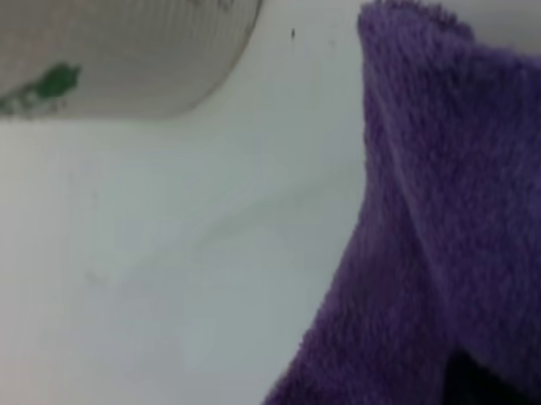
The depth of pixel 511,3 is 13.0 cm.
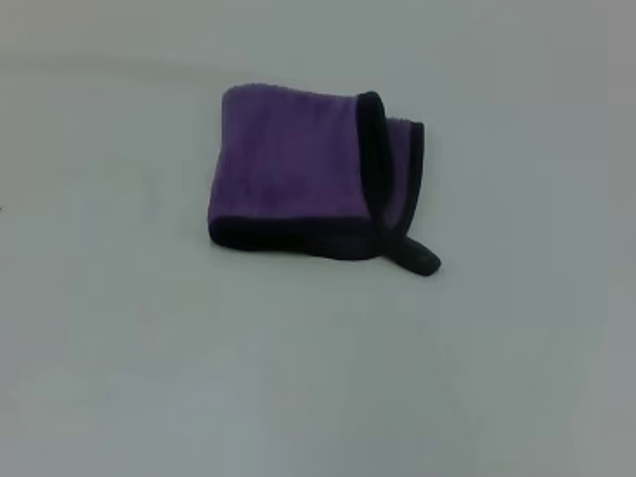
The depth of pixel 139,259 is 57.3 cm.
